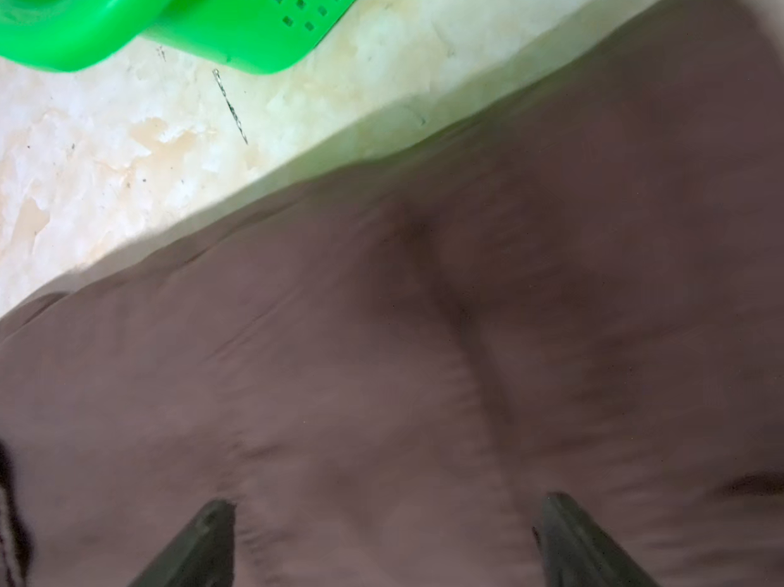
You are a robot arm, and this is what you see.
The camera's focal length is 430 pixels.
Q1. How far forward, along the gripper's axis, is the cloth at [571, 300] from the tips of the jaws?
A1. About 0.063 meters along the axis.

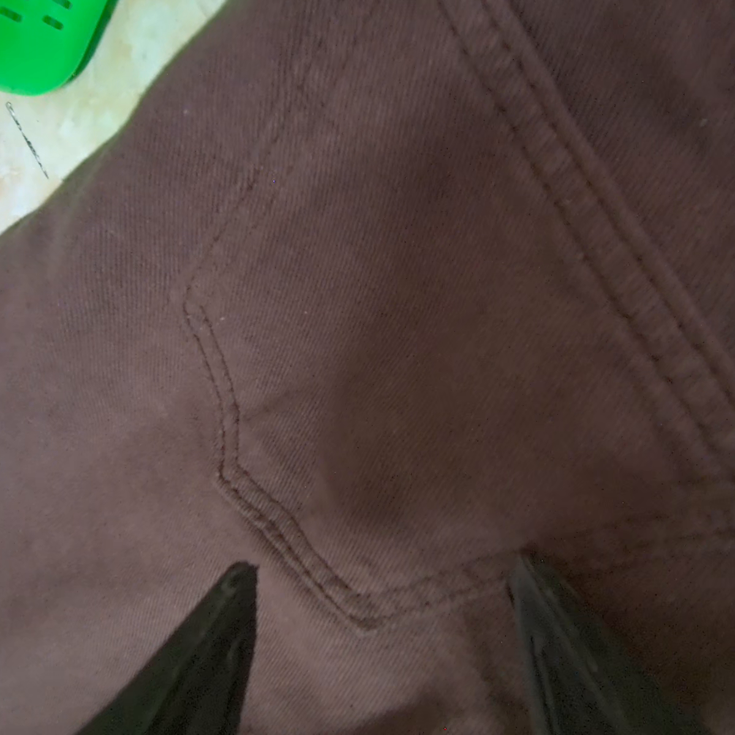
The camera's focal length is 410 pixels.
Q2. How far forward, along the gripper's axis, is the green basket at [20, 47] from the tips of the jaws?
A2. About 0.110 meters along the axis.

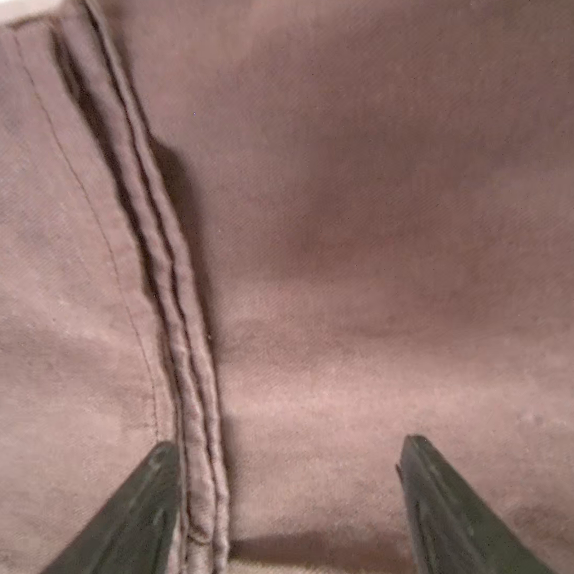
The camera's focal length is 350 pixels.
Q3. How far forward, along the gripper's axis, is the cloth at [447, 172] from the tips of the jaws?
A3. About 0.061 meters along the axis.

